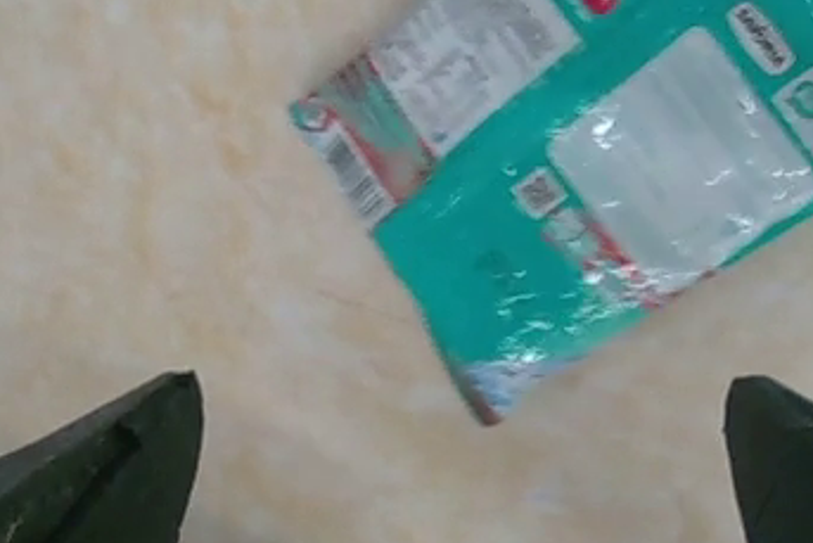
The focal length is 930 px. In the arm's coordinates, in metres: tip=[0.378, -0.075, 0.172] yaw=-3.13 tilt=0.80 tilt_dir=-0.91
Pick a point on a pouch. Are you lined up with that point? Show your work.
Pouch: pixel (619, 96)
Spot straight below the gripper: (728, 231)
Gap right in the image ~ -0.033 m
Gap up in the image ~ 0.037 m
Image right, in the arm's axes = (cos(yaw), sin(yaw)) = (cos(-3.13), sin(-3.13)) = (-1.000, -0.012)
Image up, in the arm's axes = (-sin(yaw), cos(yaw)) = (0.012, -1.000)
Move = gap right * image right + gap up * image up = -0.033 * (-1.000, -0.012) + 0.037 * (0.012, -1.000) = (0.033, -0.037) m
New position = tip + move = (0.378, -0.075) + (0.033, -0.037) = (0.411, -0.112) m
Distance to move = sqrt(0.033**2 + (-0.037)**2) = 0.050 m
Lined up (within 0.02 m)? 0.050 >= 0.02, so no
